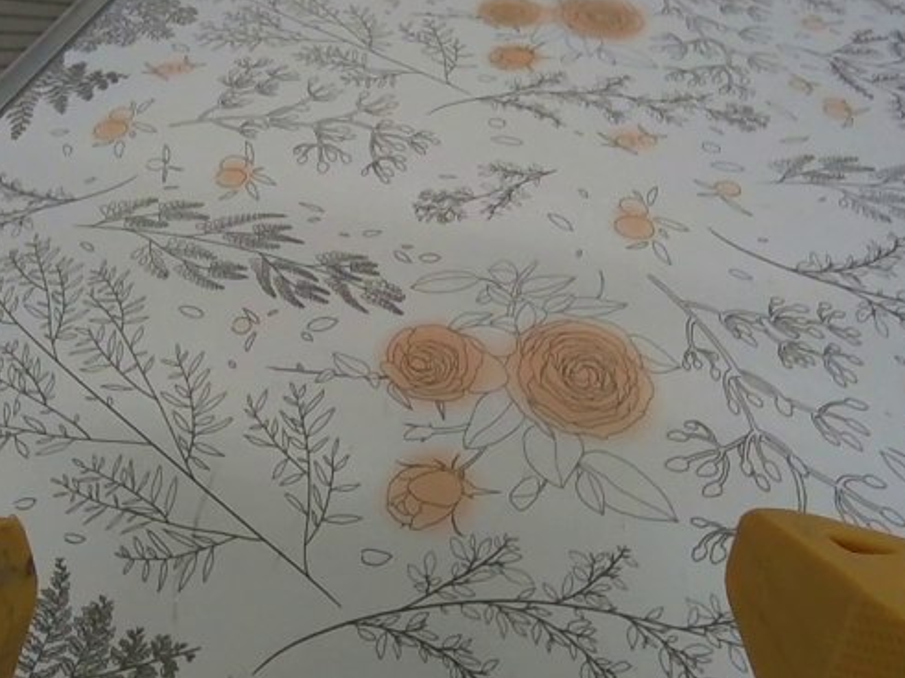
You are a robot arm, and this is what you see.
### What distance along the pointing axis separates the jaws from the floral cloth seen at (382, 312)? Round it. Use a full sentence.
The approach-axis offset between the TCP and the floral cloth seen at (382, 312) is 5 in.

